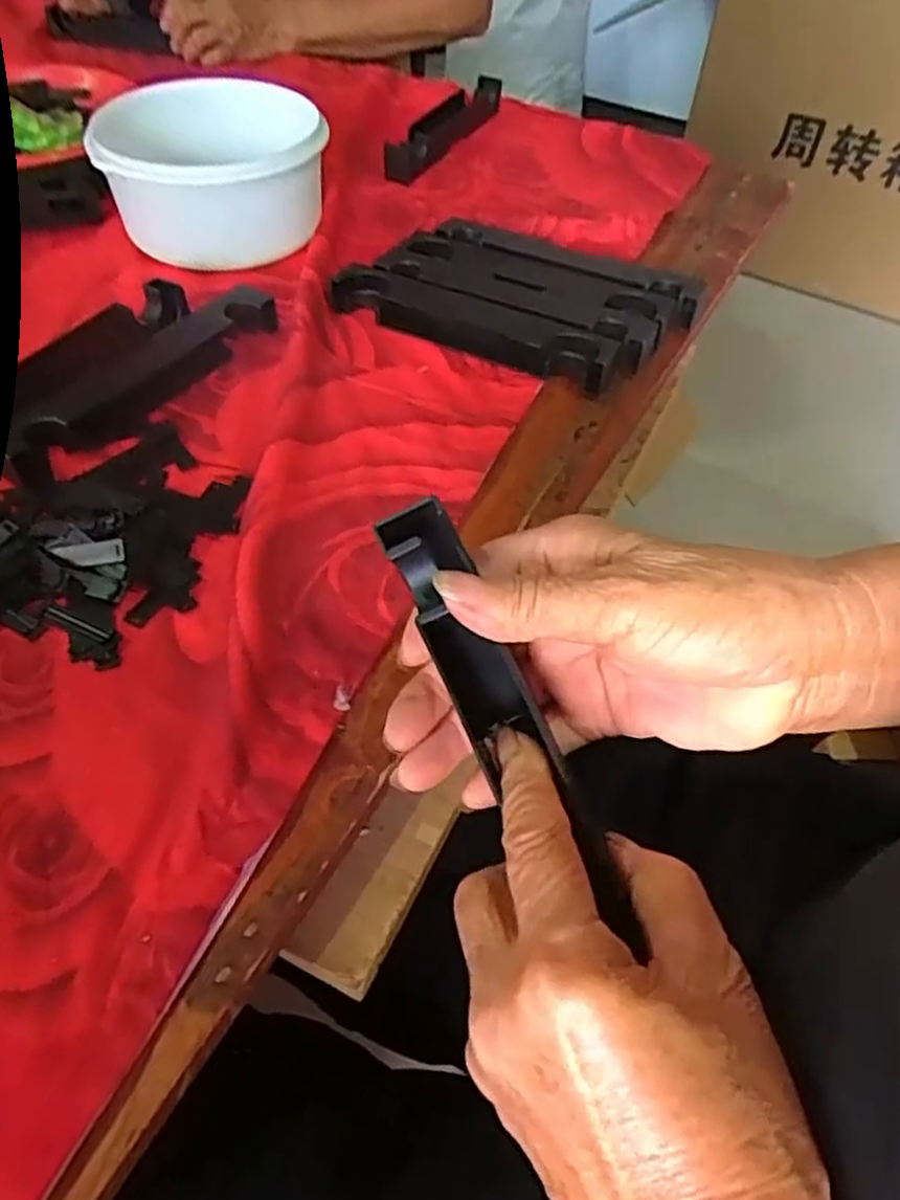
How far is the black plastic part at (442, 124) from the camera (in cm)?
71.5
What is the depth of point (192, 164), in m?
0.538
